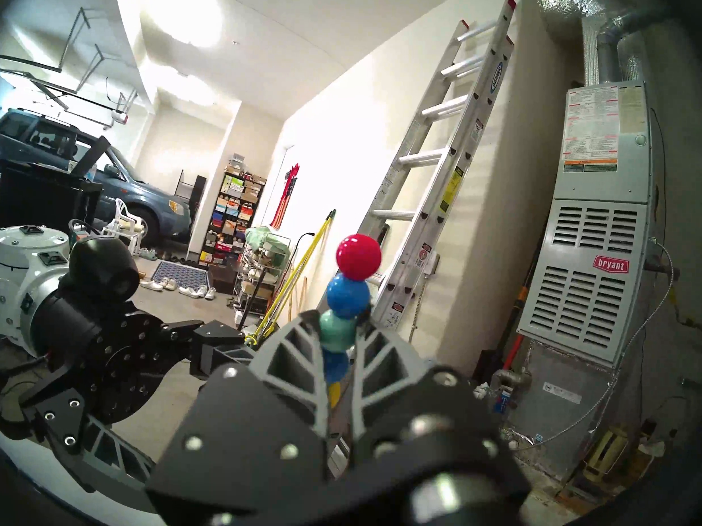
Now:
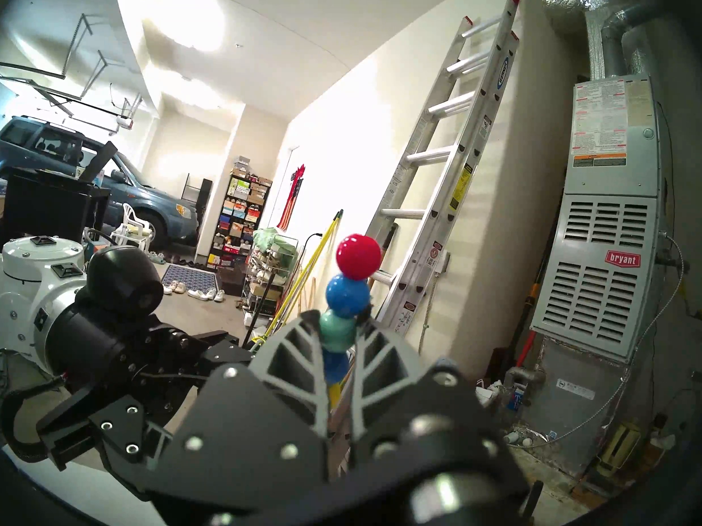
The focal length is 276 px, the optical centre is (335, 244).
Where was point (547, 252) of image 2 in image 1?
[535, 256]
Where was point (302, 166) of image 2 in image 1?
[296, 165]
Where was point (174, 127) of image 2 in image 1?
[169, 123]
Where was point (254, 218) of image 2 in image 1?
[248, 216]
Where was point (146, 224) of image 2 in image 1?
[139, 220]
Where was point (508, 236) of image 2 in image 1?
[497, 240]
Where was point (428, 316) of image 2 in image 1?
[417, 318]
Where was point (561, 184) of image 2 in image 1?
[551, 189]
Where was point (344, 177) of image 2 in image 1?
[338, 177]
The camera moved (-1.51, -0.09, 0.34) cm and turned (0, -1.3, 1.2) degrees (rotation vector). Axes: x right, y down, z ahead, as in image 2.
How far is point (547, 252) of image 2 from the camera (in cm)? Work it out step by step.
In image 1: (535, 256)
Lens distortion: too large to triangulate
Estimated depth ≈ 134.4 cm
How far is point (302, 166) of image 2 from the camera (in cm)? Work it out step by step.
In image 1: (296, 165)
Lens distortion: small
Without the rotation = (296, 165) rotated by (0, 1.3, -1.2) degrees = (301, 166)
Disparity in x = 301 - 302 = -1 px, too small to triangulate
Estimated depth ≈ 375.5 cm
